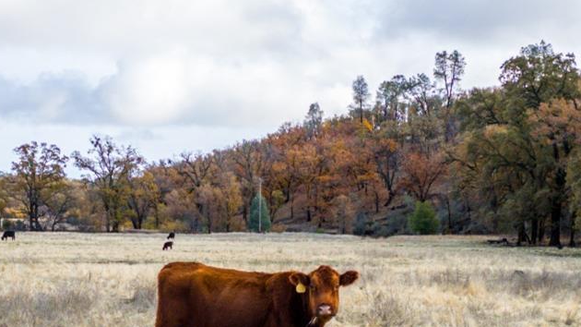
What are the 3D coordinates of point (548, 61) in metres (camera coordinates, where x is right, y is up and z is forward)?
(22.00, 8.54, 63.34)

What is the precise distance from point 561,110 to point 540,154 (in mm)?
3740

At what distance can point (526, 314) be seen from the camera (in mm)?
14113

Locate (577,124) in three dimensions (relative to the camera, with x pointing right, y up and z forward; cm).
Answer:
(2193, 282, 5631)

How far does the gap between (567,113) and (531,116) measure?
2582mm

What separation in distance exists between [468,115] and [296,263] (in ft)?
143

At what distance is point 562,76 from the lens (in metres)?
63.1

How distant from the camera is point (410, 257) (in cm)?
3599

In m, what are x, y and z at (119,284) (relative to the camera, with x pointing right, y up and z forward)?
(-4.65, -3.30, 18.52)

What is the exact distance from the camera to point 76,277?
65.9 ft

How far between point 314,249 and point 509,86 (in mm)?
29747

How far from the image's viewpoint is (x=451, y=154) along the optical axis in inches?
2726

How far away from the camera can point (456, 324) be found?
1245 cm

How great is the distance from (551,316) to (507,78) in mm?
53430

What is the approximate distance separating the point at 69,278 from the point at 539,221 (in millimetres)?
52863

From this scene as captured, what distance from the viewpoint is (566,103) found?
57.9m

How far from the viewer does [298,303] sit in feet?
23.1

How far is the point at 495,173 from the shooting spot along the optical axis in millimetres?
60261
